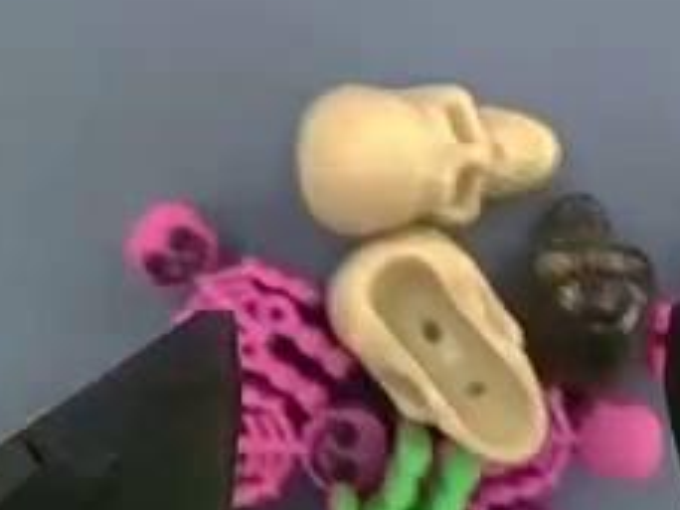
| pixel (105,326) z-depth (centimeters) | 13.7 |
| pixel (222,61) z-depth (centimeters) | 13.4 |
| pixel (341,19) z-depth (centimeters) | 13.3 |
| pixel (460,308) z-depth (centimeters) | 11.9 |
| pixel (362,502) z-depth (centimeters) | 12.7 |
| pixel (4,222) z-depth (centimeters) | 13.6 |
